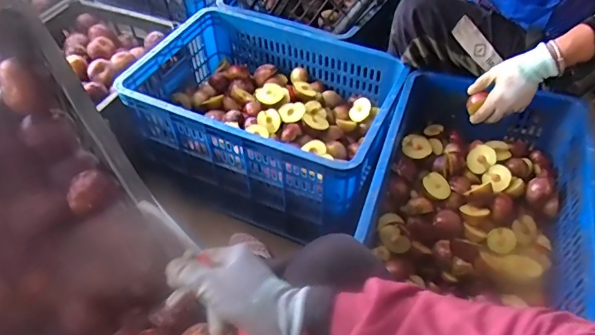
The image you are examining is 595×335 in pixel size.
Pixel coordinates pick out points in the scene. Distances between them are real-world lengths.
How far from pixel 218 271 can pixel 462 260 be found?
55.5 centimetres

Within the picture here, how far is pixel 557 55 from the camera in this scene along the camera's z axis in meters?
0.71

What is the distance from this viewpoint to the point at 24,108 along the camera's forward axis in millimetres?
540

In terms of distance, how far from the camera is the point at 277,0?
1150 mm

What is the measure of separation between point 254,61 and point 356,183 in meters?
0.48

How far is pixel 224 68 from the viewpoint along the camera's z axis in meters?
1.16

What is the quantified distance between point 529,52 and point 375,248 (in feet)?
1.43

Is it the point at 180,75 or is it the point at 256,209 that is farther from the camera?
the point at 180,75

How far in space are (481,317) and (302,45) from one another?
0.87 m

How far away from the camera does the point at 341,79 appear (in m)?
1.11

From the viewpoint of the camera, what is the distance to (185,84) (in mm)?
1162

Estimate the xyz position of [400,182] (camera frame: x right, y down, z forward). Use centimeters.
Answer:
(21.2, 3.2, 91.4)

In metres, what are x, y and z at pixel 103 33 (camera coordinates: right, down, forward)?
(-0.475, -0.328, 1.156)

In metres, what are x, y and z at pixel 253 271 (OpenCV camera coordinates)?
(-0.040, 0.094, 0.408)

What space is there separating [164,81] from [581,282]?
3.153 feet

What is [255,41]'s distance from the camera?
1145mm

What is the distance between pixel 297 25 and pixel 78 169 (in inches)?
27.12

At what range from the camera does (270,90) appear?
104.0 cm

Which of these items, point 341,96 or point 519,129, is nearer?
point 519,129

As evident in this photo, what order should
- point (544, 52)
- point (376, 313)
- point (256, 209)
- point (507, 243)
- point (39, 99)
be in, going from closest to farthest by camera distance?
point (376, 313) < point (39, 99) < point (544, 52) < point (507, 243) < point (256, 209)

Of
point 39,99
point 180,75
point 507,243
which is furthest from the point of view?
point 180,75

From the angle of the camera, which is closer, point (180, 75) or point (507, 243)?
point (507, 243)

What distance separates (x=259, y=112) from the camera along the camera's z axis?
1.04m
